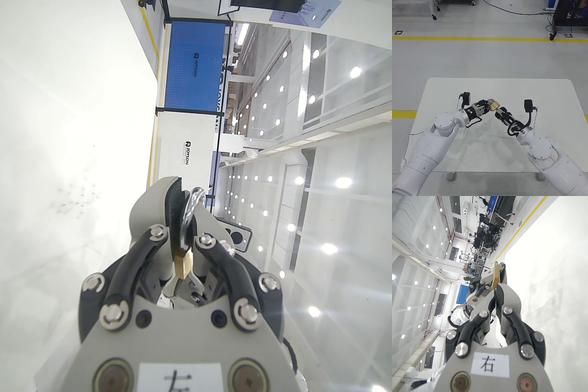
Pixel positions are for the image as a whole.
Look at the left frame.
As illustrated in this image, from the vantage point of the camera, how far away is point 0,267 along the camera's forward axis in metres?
0.151

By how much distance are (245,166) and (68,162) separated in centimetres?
754.6

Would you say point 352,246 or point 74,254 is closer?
point 74,254

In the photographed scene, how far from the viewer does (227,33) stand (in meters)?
2.806

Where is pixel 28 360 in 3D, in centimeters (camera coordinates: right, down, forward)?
(-22.0, 21.8, 19.5)

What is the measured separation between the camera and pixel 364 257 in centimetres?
341.2

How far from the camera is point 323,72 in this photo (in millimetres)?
4171

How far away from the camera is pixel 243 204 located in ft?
23.842

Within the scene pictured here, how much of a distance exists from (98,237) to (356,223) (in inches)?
187.87

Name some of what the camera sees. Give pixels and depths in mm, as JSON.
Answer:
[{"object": "silver shackle", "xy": [190, 208], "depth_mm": 111}]

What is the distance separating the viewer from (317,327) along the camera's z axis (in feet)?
13.640

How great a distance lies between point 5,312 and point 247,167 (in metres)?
7.535

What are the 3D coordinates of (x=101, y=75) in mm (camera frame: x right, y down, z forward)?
(-152, -194, 270)

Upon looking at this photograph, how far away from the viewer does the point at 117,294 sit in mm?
62

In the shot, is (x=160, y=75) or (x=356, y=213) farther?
(x=356, y=213)

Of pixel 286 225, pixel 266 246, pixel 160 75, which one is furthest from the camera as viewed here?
pixel 266 246

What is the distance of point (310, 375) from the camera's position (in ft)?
12.979

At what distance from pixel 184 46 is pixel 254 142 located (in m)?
3.772
